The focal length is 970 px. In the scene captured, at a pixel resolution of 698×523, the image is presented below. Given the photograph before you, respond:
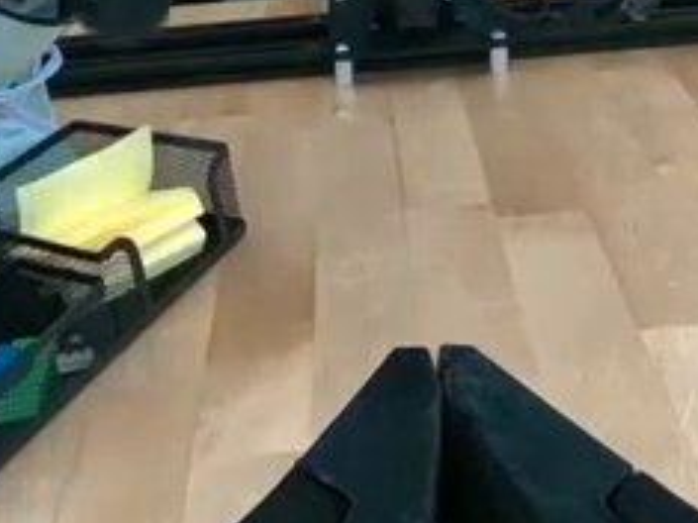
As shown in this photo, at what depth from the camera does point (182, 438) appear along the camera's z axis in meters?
0.39

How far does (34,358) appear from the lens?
38.4 centimetres

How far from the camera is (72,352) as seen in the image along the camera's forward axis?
406 millimetres

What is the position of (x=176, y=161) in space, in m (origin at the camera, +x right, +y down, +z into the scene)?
(-0.087, -0.051, 0.485)

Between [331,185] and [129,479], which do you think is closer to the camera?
[129,479]

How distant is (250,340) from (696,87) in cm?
35.0

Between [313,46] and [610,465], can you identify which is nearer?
[610,465]

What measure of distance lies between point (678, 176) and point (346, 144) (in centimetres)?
19.3

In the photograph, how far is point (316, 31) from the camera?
27.56 inches

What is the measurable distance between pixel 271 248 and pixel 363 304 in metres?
0.07

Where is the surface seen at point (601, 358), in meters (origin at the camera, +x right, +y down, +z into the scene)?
(0.105, 0.040, 0.403)

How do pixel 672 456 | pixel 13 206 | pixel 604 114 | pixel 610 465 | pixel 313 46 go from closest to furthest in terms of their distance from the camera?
pixel 610 465, pixel 672 456, pixel 13 206, pixel 604 114, pixel 313 46

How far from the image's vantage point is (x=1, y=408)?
0.38 m

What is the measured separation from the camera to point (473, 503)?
3.25 inches

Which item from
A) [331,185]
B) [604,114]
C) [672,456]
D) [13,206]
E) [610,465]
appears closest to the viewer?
[610,465]

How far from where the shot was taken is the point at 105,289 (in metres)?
0.41

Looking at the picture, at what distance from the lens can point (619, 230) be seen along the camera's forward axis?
0.48 metres

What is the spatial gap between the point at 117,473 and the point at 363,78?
1.226 ft

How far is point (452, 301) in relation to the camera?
1.454 feet

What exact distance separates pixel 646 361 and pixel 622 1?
1.133ft

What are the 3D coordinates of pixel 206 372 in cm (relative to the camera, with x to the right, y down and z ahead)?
(-6.1, 4.8, 41.7)

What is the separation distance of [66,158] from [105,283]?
0.12 meters

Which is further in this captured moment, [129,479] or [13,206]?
[13,206]
